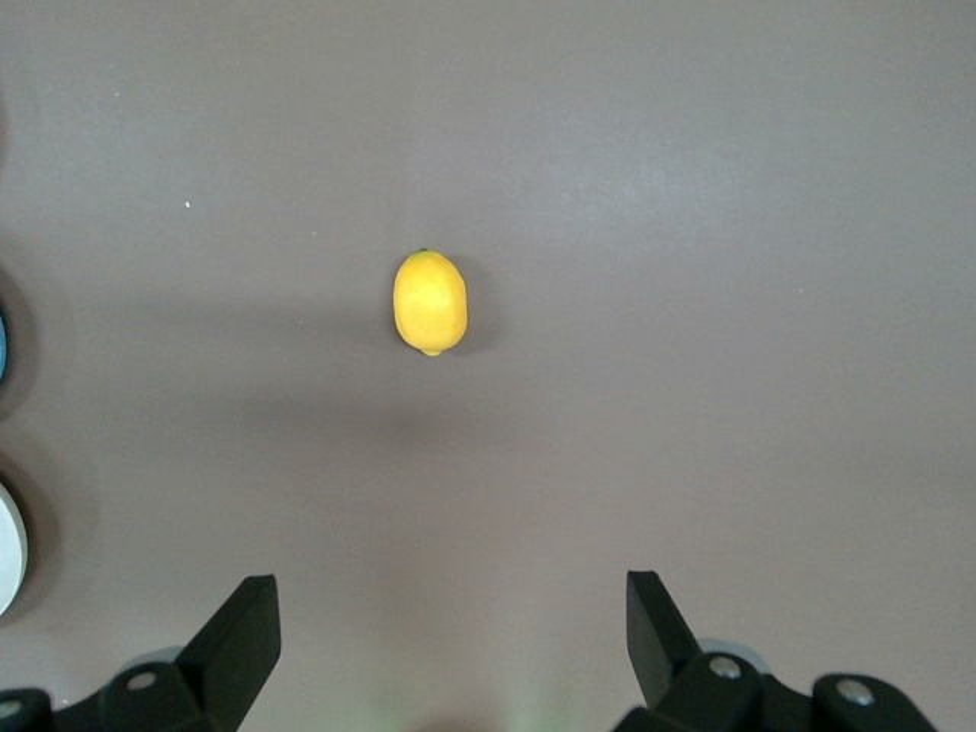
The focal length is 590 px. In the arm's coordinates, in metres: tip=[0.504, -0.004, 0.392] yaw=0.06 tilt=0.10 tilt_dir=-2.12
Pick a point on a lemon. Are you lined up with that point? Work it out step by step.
Lemon: pixel (429, 288)
Going straight down, the gripper lands at: (499, 349)
Offset right in the image ≈ -0.054 m
Offset up in the image ≈ 0.061 m
Image right, in the arm's axes = (cos(yaw), sin(yaw)) = (cos(0.06), sin(0.06)) = (0.998, 0.060)
Image up, in the arm's axes = (-sin(yaw), cos(yaw)) = (-0.060, 0.998)
Move = offset right × image right + offset up × image up = -0.054 × (0.998, 0.060) + 0.061 × (-0.060, 0.998) = (-0.058, 0.058) m
Target = tip + move = (0.504, -0.004) + (-0.058, 0.058) = (0.446, 0.054) m
Distance to move = √((-0.058)² + 0.058²) = 0.082 m
Lined up (within 0.02 m)? 0.082 ≥ 0.02, so no
